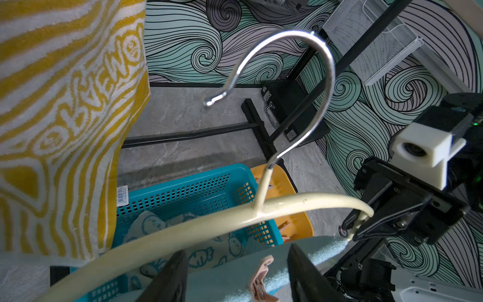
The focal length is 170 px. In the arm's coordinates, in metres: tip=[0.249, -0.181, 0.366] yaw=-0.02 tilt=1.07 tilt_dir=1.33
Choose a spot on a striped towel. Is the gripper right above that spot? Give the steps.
Striped towel: at (74, 85)
Where the gripper would land: (179, 263)
Offset right in the image ≈ -0.141 m
Offset up in the image ≈ 0.123 m
Image right, in the arm's axes = (cos(yaw), sin(yaw)) = (cos(-0.02), sin(-0.02)) = (1.000, -0.020)
Image up, in the arm's axes = (-sin(yaw), cos(yaw)) = (0.020, 1.000)
Move = offset right × image right + offset up × image up = -0.141 × (1.000, -0.020) + 0.123 × (0.020, 1.000) = (-0.139, 0.126) m
Target = tip + move = (0.249, -0.181) + (-0.139, 0.126) = (0.110, -0.055) m
Length of the move = √((-0.139)² + 0.126²) = 0.188 m
Lined up (within 0.02 m)? 0.188 ≥ 0.02, so no
